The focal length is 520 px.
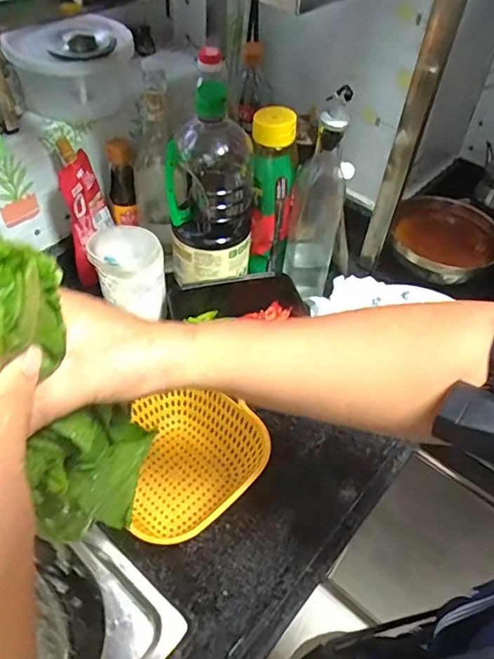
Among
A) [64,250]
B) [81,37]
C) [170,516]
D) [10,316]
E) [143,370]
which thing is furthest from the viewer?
[64,250]

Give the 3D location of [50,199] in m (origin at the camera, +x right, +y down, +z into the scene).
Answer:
(-0.263, -0.174, 0.695)

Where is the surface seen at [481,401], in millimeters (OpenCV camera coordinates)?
(129, 40, 285)

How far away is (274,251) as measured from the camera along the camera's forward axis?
732 millimetres

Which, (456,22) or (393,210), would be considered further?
(393,210)

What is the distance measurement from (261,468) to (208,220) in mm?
299

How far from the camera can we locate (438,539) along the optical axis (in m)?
0.805

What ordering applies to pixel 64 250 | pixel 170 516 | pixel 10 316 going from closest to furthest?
pixel 10 316 → pixel 170 516 → pixel 64 250

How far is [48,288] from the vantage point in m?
0.269

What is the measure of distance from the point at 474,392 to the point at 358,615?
1083 millimetres

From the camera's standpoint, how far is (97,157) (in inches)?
28.05

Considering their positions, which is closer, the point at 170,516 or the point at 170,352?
the point at 170,352

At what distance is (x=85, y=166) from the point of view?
0.683 m

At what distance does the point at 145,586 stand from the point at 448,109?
0.848m

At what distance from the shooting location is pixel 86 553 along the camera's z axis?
20.67 inches

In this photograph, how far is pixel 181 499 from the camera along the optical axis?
0.547m

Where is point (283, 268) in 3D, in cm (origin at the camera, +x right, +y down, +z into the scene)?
(5.3, -8.8, 74.2)

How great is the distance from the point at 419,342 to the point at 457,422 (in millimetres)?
51

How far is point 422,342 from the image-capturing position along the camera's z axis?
1.004ft

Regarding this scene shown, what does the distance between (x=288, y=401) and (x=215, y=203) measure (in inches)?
13.87

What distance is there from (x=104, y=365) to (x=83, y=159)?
476mm

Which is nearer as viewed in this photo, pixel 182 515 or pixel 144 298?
pixel 182 515

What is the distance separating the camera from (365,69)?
723 millimetres
